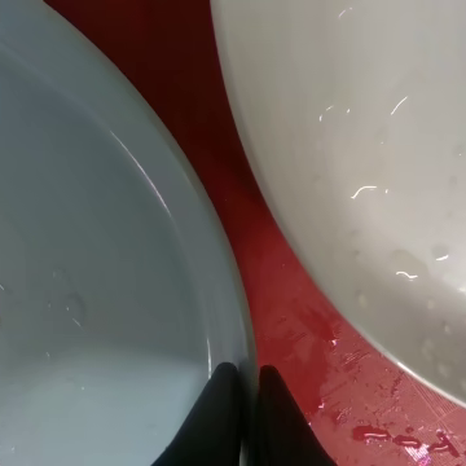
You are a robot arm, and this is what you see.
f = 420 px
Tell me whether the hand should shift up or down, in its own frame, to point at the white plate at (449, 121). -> Up.
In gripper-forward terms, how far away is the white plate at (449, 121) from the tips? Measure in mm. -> 17 millimetres.
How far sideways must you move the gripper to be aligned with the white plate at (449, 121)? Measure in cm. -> 4.3 centimetres right.
